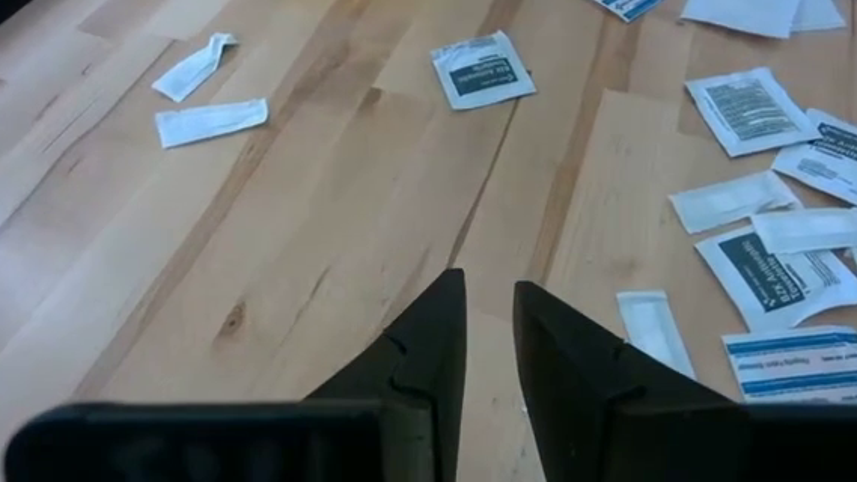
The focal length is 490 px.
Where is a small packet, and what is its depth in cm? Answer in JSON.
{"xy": [484, 76], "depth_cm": 29.1}
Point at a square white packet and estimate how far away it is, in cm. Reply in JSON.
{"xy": [711, 205], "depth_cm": 24.1}
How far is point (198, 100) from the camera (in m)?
0.29
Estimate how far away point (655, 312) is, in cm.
21.4
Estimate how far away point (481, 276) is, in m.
0.23
